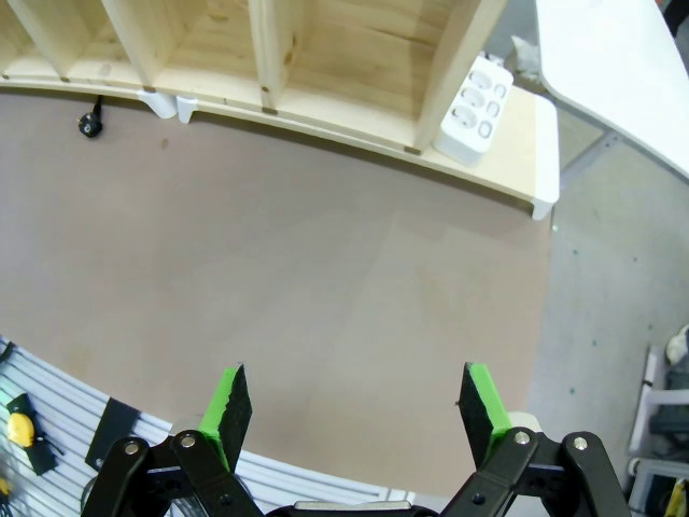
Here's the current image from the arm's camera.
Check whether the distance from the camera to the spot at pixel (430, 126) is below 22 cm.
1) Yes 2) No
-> 2
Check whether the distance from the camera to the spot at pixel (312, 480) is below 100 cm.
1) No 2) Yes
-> 2
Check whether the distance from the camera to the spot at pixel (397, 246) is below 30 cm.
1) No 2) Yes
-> 1
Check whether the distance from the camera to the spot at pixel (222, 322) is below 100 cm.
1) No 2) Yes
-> 2
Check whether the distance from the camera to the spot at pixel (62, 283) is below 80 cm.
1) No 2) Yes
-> 2
